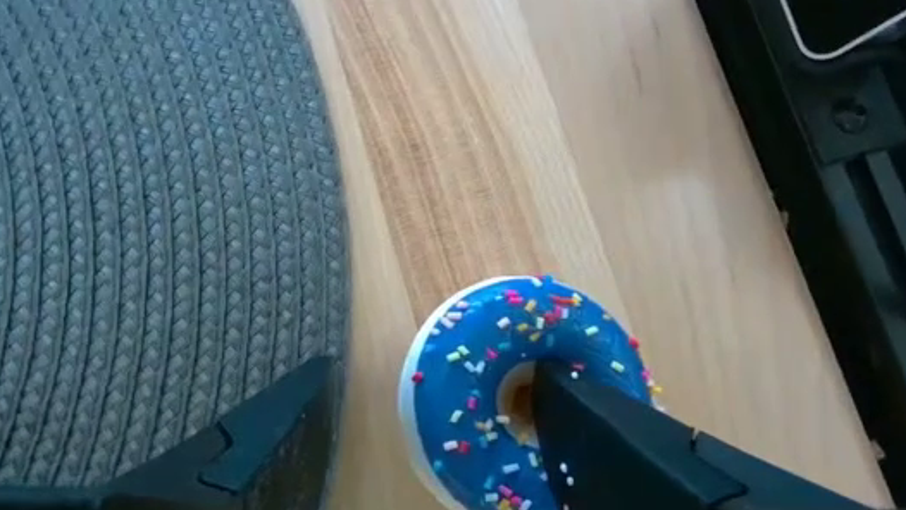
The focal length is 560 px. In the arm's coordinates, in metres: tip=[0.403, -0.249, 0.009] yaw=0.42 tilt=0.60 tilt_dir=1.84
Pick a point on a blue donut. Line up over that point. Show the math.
Blue donut: pixel (522, 395)
Where the gripper would land: (423, 385)
Gap right in the image: about 0.017 m
Gap up in the image: about -0.002 m
Image right, in the arm's axes = (cos(yaw), sin(yaw)) = (cos(0.42), sin(0.42)) = (0.913, 0.408)
Image up, in the arm's axes = (-sin(yaw), cos(yaw)) = (-0.408, 0.913)
Move = gap right * image right + gap up * image up = 0.017 * (0.913, 0.408) + (-0.002) * (-0.408, 0.913) = (0.016, 0.005) m
Target = tip + move = (0.403, -0.249) + (0.016, 0.005) = (0.419, -0.244) m
Distance to move = sqrt(0.016^2 + 0.005^2) = 0.017 m
Lined up before moving (within 0.02 m)? 0.017 < 0.02, so yes
